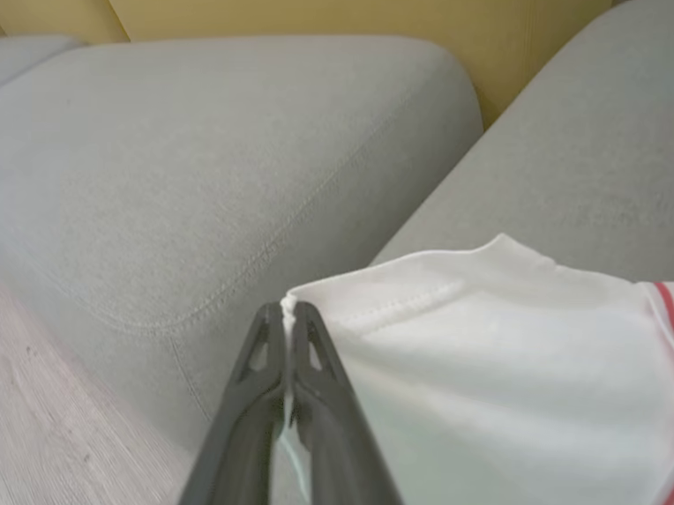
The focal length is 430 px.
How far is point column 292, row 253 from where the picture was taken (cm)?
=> 39.9
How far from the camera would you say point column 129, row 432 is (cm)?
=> 64.7
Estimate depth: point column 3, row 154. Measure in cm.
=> 64.2
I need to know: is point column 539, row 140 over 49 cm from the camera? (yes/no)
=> no
